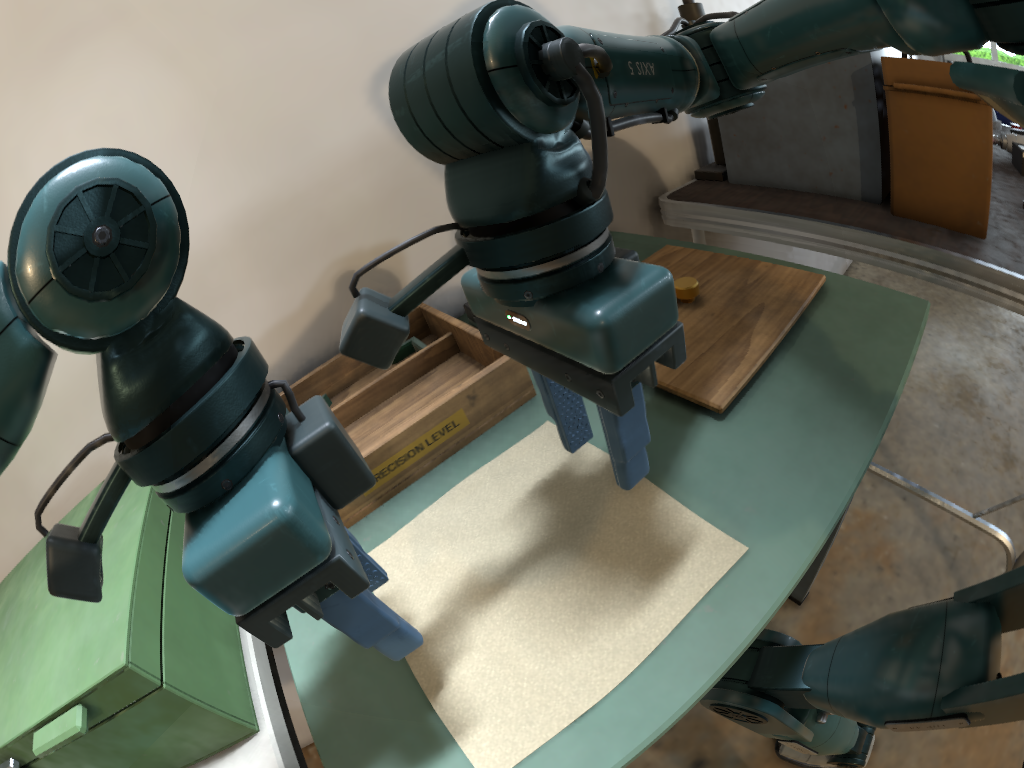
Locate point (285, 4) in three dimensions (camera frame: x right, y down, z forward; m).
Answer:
(-0.268, -0.450, 0.326)

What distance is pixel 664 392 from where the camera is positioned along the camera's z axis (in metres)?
0.35

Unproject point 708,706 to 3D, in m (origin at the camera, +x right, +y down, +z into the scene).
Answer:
(0.229, 0.376, 0.375)

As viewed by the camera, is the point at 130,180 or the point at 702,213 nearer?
the point at 130,180

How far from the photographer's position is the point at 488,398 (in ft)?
1.24

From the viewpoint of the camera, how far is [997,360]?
85.9cm

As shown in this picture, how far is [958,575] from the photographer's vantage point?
0.55m

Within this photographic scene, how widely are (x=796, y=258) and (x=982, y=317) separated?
3.322 ft

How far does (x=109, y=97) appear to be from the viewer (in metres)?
0.26

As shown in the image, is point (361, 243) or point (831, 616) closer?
point (361, 243)

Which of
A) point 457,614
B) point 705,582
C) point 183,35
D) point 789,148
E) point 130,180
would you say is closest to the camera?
point 130,180

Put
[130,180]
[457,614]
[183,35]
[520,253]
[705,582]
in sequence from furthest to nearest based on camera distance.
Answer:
[183,35] > [457,614] > [705,582] > [520,253] > [130,180]

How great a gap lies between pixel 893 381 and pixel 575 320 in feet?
1.01

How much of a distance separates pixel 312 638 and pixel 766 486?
0.34m

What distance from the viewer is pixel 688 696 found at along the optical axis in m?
0.17

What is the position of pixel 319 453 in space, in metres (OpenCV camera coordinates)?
(-0.071, 0.026, 0.149)

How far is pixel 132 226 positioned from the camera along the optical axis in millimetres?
83

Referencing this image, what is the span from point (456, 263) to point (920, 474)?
4.265 feet

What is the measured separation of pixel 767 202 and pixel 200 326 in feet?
2.40

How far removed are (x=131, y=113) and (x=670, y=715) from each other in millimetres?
695

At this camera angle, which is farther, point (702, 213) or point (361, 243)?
point (702, 213)

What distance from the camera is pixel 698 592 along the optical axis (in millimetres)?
212

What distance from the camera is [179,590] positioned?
24.5 cm
